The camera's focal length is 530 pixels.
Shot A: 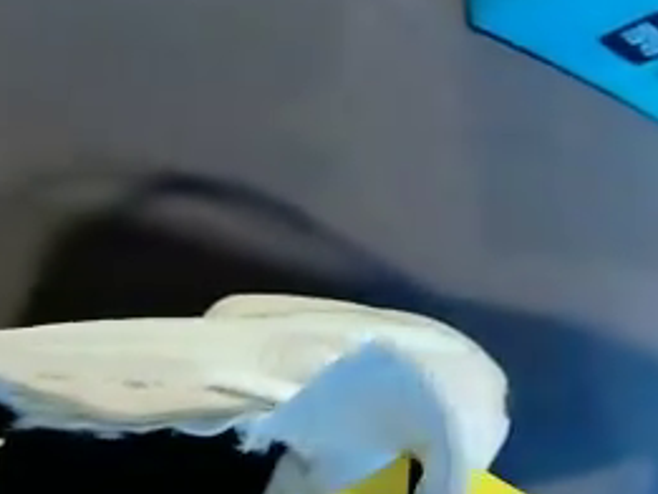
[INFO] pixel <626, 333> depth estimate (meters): 0.33
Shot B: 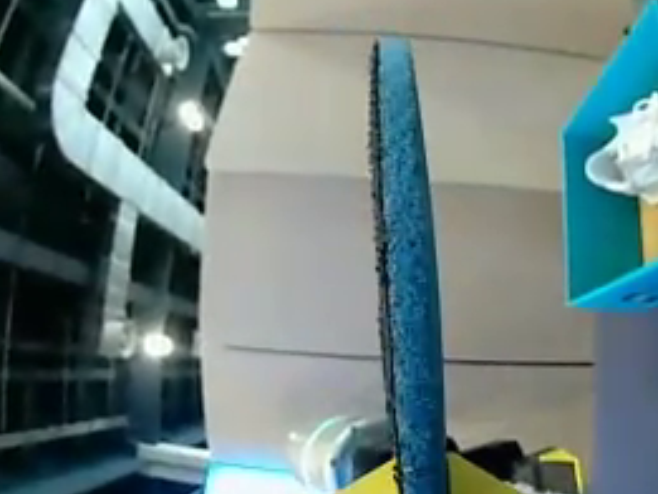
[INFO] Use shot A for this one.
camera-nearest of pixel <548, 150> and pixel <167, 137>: pixel <167, 137>
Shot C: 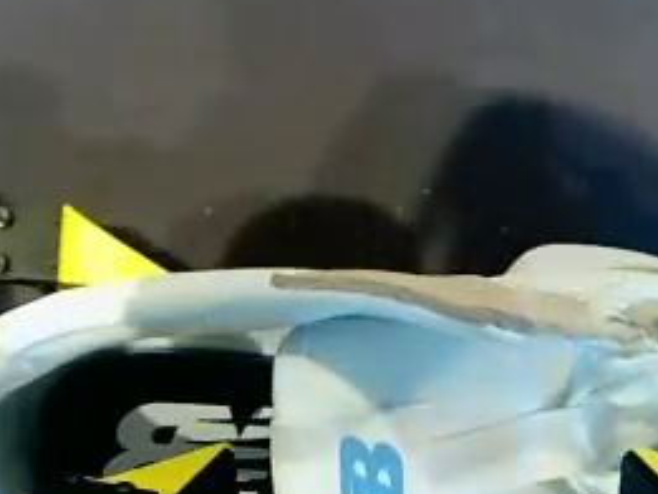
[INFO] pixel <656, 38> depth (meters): 0.21
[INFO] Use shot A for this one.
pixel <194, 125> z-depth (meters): 0.22
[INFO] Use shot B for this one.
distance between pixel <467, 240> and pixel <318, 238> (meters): 0.55
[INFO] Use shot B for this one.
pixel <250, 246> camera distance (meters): 2.01
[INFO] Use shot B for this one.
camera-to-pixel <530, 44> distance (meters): 2.18
